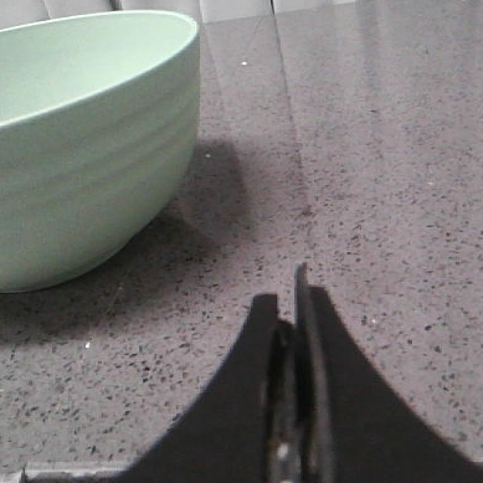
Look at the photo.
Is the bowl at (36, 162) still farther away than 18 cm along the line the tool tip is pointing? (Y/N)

N.

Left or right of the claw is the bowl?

Left, that's it.

